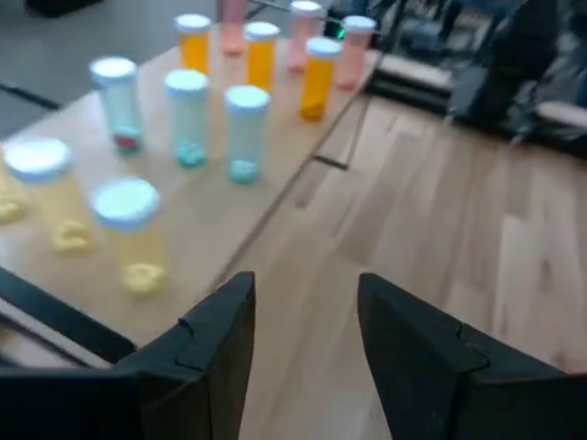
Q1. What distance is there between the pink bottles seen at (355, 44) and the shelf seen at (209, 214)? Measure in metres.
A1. 0.221 m.

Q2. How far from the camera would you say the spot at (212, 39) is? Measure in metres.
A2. 0.437 m.

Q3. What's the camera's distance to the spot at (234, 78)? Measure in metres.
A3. 0.378 m.

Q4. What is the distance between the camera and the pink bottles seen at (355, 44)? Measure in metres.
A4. 0.361 m.

